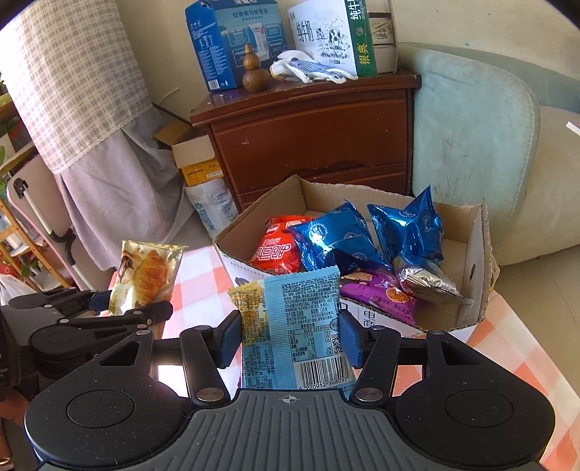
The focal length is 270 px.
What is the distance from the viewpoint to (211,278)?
385mm

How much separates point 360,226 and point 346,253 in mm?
38

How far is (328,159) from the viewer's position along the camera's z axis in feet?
1.911

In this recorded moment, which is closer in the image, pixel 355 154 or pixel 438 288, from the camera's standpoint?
pixel 438 288

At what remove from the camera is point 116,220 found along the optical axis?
0.635 m

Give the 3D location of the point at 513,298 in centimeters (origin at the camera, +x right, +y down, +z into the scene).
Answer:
(60.5, 13.0, 54.4)

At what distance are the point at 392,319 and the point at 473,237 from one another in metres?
0.178

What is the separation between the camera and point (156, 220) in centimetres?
69.0

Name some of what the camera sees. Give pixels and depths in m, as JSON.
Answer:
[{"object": "cardboard box", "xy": [475, 267], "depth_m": 0.239}, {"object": "pale green cushion", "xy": [471, 138], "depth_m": 0.343}, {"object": "silver packet", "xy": [427, 283], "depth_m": 0.212}, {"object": "red packet", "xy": [279, 253], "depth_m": 0.301}, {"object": "light blue packet", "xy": [300, 322], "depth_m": 0.130}, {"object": "purple packet", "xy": [380, 292], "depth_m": 0.222}]

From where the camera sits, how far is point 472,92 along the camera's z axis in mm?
297

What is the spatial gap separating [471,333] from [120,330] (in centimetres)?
25.2

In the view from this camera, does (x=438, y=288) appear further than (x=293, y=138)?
No

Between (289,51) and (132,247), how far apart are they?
0.658m

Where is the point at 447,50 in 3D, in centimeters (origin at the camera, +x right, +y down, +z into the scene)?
(55.6, -71.0, 64.1)

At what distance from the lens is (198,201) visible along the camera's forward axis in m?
0.777

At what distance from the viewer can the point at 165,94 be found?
2.527 feet

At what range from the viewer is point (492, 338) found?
0.227 metres

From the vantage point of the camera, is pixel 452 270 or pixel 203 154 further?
pixel 203 154
